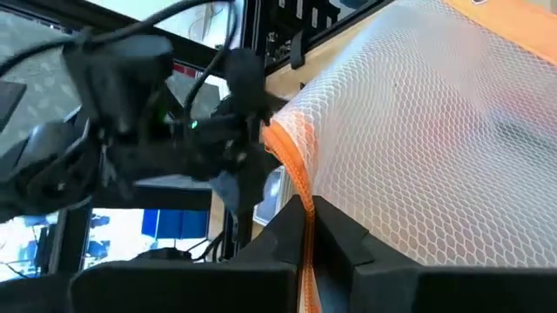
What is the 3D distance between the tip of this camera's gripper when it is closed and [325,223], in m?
0.032

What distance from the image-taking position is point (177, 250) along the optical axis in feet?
1.459

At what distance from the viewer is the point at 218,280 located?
0.113 ft

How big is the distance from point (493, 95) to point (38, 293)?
0.528 metres

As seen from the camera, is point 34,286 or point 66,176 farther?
point 34,286

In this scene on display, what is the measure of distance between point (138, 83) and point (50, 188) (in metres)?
0.130

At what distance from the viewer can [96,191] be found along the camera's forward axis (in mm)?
264

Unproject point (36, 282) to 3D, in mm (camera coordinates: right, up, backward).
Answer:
(-312, -157, -355)

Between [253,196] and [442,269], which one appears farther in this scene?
[253,196]

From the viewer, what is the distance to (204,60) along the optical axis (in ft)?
1.476

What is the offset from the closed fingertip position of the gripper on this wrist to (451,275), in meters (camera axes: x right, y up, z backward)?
(0.011, 0.005, 0.075)

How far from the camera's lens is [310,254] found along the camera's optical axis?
90mm

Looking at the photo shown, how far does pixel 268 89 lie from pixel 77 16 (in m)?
0.285

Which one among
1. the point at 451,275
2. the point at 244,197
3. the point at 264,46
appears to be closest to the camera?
the point at 451,275

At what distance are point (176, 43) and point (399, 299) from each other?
18.17 inches

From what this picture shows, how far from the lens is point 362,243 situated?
66 millimetres

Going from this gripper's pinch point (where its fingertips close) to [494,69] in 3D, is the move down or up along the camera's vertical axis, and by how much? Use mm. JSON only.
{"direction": "up", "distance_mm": 90}

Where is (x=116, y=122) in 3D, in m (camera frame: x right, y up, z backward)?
(-0.137, 0.031, -0.232)

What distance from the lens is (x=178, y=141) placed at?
10.34 inches

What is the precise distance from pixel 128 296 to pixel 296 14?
0.610 meters

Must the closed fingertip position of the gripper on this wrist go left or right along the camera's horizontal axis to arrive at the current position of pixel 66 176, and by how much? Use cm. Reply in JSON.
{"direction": "left", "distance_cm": 20.1}

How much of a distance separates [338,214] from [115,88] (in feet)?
0.687

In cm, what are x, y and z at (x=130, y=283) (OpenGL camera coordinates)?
(-1.9, -1.5, -3.4)

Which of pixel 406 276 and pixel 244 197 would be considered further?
pixel 244 197

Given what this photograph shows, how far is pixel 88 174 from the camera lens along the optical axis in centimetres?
25.4

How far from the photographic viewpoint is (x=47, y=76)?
1491 millimetres

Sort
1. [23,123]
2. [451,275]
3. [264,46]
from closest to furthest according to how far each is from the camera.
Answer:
[451,275] < [264,46] < [23,123]
